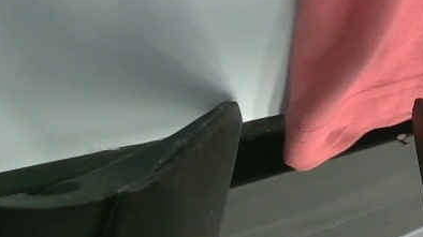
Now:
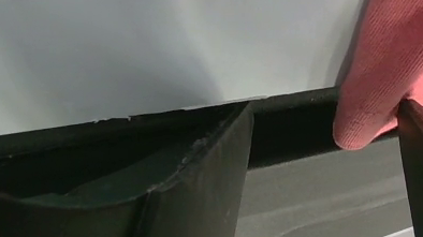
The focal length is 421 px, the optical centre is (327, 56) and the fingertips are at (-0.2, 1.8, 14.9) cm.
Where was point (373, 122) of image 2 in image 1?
[316, 141]
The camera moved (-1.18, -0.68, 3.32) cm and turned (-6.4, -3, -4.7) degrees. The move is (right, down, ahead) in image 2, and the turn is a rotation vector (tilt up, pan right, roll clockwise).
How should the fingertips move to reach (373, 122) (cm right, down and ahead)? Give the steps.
Match in image 1: (316, 141)
Lens distortion: small
Without the rotation = (316, 141) rotated by (6.4, 3, 4.7) degrees = (333, 93)
Shift in x = 333 - 373 = -40 px
Pixels from centre = 333 - 327 = 6 px
Depth = (focal length * move right - pixels from centre * move ahead) / shift = (421 * (-1.18) - 6 * 3.32) / (-40) = (-496.78 - 19.92) / (-40) = -516.7 / (-40) = 12.9 cm
Right of the camera = (x - centre x) * depth / focal length = (373 - 327) * 12.9 / 421 = 1.4 cm
Down from the camera = (y - centre y) * depth / focal length = (122 - 56) * 12.9 / 421 = 2.0 cm
From the fingertips = (right, down, depth) - fingertips = (1.4, 2.0, 12.9) - (-0.2, 1.8, 14.9) = (1.6, 0.2, -2.0) cm
Between the fingers? maybe
